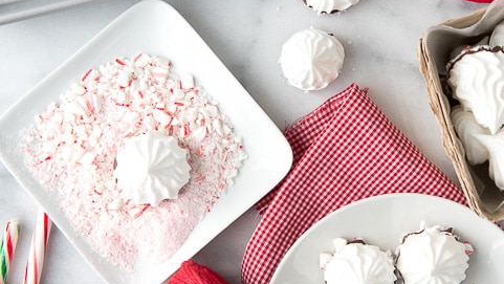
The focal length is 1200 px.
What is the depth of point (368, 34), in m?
0.777
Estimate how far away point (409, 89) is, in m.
0.777
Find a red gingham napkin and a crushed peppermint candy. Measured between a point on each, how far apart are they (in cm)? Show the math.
Red gingham napkin: pixel (336, 181), depth ≈ 75.8 cm
Crushed peppermint candy: pixel (97, 143), depth ≈ 74.8 cm
Offset in the image plane ≈ 15.2 cm
Depth offset = 75.8 - 74.8 = 1.0 cm
Total distance = sqrt(offset in the image plane^2 + depth offset^2) = sqrt(15.2^2 + 1.0^2) = 15.2 cm
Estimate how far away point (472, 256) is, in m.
0.755
